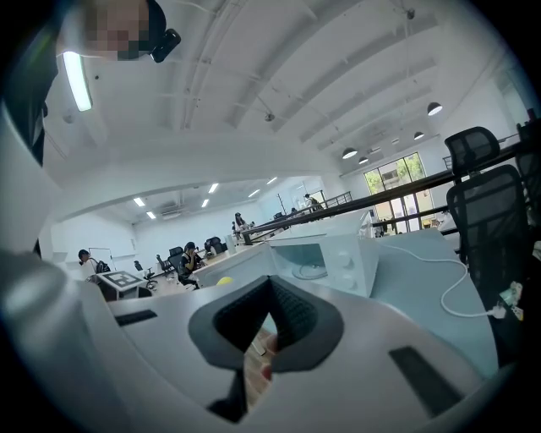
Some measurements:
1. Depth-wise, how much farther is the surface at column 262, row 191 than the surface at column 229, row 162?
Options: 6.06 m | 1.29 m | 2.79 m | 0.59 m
2.79 m
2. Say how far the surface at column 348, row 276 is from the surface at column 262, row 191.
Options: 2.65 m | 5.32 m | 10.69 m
5.32 m
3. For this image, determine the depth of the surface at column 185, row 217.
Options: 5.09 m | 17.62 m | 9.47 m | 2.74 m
5.09 m
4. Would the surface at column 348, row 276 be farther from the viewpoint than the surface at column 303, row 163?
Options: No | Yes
No
